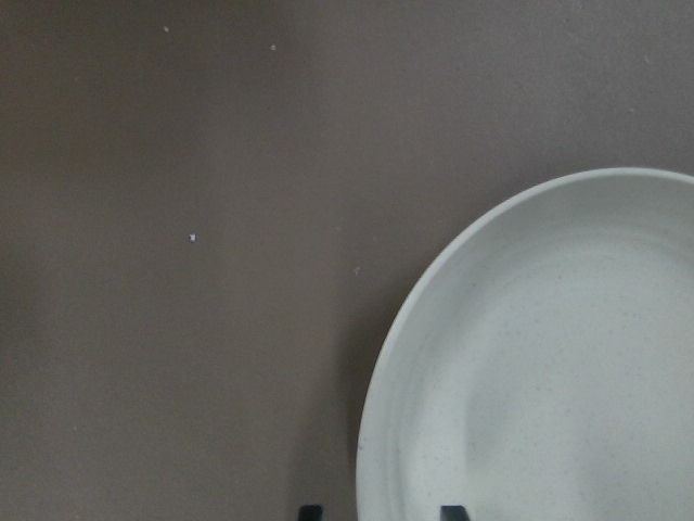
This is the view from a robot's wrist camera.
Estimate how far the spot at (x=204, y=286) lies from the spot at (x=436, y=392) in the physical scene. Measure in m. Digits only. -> 0.090
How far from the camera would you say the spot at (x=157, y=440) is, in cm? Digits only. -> 17.0
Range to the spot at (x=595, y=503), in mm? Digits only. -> 184
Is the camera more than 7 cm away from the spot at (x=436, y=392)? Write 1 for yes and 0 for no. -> 1
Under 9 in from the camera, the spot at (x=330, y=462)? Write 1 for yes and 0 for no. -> 1
